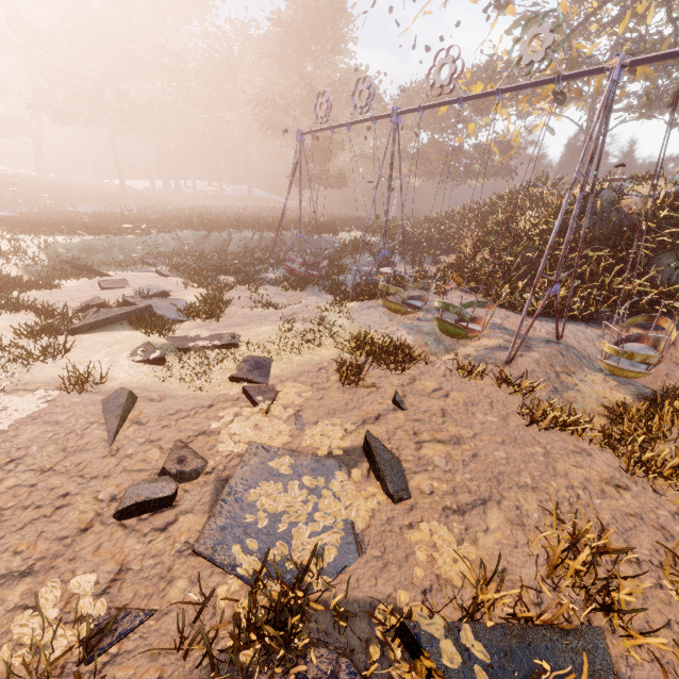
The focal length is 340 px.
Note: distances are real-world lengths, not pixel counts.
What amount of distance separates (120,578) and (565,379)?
29.5ft

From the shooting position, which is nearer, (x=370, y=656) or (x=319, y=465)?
(x=370, y=656)

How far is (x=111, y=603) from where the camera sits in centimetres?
305

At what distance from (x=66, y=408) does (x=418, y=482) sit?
5785 mm

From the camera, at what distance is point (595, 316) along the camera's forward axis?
11651mm

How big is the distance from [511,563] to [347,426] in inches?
108

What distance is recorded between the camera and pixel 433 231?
81.4 feet

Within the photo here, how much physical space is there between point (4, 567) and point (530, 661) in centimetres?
473

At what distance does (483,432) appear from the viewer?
18.4 ft

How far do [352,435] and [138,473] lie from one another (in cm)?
299

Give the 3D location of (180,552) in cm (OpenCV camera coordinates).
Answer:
(-164, 220, 351)

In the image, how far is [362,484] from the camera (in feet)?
14.6

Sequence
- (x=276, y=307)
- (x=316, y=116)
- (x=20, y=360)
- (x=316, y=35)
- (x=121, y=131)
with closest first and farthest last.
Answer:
(x=20, y=360) → (x=276, y=307) → (x=316, y=116) → (x=316, y=35) → (x=121, y=131)

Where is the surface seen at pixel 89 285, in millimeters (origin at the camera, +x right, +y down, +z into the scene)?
(-9359, -2020, 12786)

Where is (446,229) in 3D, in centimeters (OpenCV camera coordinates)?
(824, -848, 2620)

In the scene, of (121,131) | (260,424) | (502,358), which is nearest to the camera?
(260,424)

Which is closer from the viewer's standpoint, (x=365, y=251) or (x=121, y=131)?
(x=365, y=251)

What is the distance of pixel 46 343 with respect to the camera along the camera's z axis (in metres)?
7.37

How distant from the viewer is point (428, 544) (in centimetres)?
372

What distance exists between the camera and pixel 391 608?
2893 millimetres

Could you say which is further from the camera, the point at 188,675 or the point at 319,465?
the point at 319,465

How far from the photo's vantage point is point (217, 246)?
2172cm

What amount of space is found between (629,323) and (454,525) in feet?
26.2
